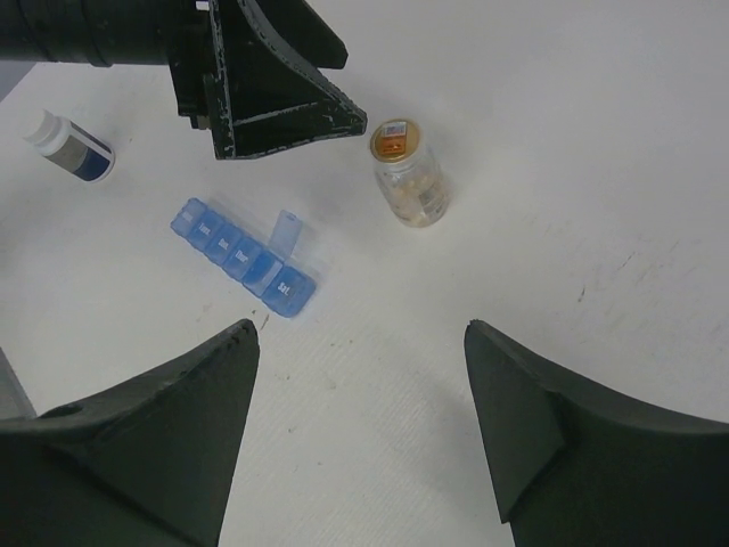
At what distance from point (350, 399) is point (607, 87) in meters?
0.340

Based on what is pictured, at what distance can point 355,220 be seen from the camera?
0.408 m

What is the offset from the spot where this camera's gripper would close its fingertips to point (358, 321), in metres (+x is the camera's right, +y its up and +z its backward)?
(-0.005, -0.021, -0.226)

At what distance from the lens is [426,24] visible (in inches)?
18.04

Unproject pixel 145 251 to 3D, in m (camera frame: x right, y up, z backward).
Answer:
(-0.239, 0.027, -0.477)

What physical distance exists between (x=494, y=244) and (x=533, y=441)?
284 millimetres

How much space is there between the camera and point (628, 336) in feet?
1.017

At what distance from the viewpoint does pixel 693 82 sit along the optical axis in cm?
35.3

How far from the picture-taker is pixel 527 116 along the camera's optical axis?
0.388 m

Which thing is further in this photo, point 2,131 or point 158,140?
point 2,131

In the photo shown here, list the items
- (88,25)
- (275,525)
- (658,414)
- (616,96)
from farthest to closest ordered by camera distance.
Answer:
(616,96)
(275,525)
(88,25)
(658,414)

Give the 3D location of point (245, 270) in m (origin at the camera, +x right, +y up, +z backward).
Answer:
(-0.110, 0.005, -0.402)

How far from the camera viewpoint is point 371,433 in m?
0.343

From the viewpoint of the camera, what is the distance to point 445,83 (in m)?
0.426

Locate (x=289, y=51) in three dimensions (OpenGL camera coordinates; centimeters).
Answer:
(-3.7, 10.7, -21.1)

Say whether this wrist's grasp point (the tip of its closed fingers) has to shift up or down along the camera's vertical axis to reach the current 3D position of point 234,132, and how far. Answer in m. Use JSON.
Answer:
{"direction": "up", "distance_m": 0.092}

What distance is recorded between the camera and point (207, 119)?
0.762ft

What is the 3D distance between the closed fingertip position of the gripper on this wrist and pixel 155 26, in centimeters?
17.3

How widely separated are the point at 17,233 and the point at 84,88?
0.220m

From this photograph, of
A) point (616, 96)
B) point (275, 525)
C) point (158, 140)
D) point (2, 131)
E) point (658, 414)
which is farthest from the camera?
point (2, 131)

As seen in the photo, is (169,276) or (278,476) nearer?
(278,476)

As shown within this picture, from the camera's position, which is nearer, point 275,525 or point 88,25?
point 88,25

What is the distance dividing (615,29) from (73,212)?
0.612 m

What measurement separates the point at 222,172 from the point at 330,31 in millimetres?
241

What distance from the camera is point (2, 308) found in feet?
1.698

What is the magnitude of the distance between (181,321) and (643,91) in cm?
46.0

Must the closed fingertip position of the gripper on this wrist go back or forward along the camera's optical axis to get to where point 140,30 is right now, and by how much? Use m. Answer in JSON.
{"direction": "forward", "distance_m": 0.053}
